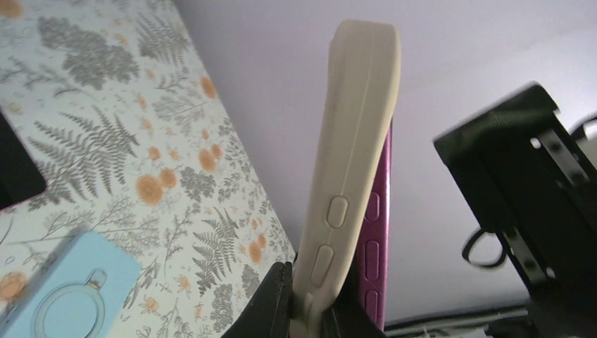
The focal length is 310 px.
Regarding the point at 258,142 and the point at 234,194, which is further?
the point at 258,142

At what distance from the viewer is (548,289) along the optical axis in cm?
17.6

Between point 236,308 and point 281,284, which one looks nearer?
point 281,284

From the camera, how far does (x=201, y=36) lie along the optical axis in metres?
0.670

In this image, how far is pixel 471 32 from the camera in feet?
1.875

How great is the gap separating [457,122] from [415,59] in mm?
160

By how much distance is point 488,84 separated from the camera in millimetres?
596

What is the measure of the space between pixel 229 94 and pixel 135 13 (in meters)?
0.254

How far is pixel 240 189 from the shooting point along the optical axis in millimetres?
608

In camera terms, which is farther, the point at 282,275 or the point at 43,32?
the point at 43,32

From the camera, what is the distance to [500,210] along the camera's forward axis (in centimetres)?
18.9

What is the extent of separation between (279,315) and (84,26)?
1.547ft

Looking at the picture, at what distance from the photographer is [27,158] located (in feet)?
0.897

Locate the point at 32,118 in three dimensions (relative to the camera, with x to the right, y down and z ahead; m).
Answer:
(-0.262, -0.048, 0.296)

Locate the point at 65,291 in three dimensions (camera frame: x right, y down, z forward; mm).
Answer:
(-206, 108, 264)

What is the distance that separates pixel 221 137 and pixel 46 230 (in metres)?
0.357

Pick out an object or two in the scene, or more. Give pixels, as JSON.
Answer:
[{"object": "ring", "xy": [64, 296]}]

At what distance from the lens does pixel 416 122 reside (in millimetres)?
648
